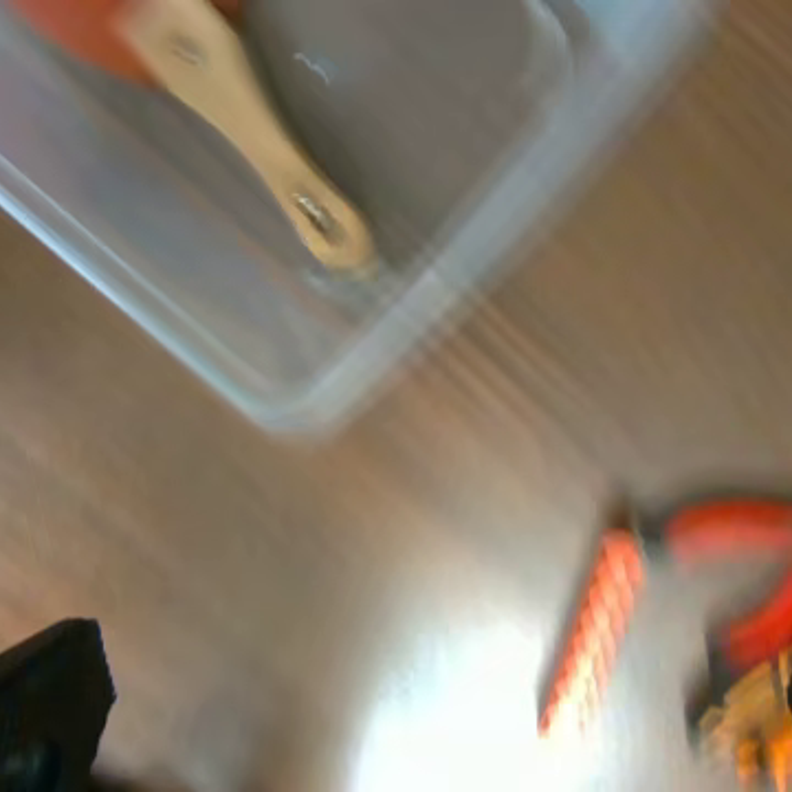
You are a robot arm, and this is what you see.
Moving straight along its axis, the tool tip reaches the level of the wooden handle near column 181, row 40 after 24.0 cm.
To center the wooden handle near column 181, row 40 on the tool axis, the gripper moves 10.5 cm left and 8.2 cm up.
